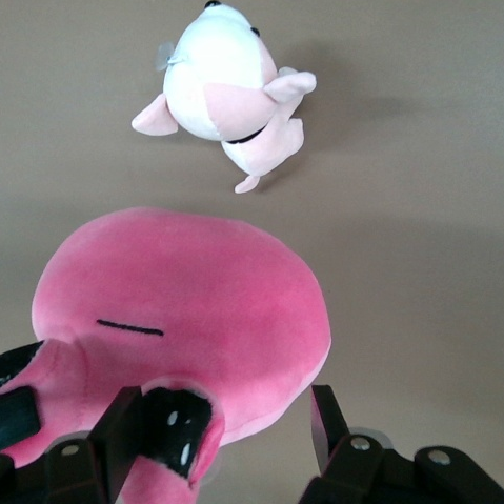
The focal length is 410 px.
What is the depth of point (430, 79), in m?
0.427
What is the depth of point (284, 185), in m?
0.510
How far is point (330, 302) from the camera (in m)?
0.534
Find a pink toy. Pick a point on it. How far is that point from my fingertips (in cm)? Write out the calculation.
Where the fingertips would meet: pixel (226, 401), depth: about 16.4 cm
Pink toy: pixel (193, 308), depth: about 21.5 cm
Forward = object depth - fingertip depth = 21.5 - 16.4 = 5.1 cm
Right of the fingertips: about -2.1 cm
Down from the fingertips: about -3.0 cm
Total distance = sqrt(forward^2 + right^2 + down^2) = sqrt(5.1^2 + (-2.1)^2 + (-3.0)^2) = 6.3 cm
